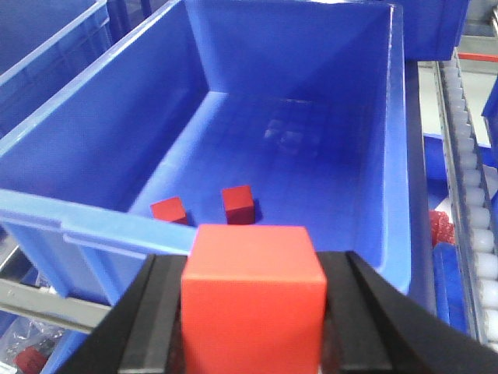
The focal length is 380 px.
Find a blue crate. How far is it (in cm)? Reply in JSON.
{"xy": [311, 86], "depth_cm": 67.1}
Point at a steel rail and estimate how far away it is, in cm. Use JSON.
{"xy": [47, 308], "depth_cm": 41.8}
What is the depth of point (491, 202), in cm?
51.9
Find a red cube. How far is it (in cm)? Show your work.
Position in the image: (253, 299)
Opposite edges: (181, 298), (326, 298)
Size in pixels = 326 − 181 = 145 px
Real size ≈ 3.2 cm
Depth = focal length × real size / size in pixels = 380 × 3.2 / 145 = 8.4 cm
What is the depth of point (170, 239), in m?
0.26
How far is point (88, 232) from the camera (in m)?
0.26
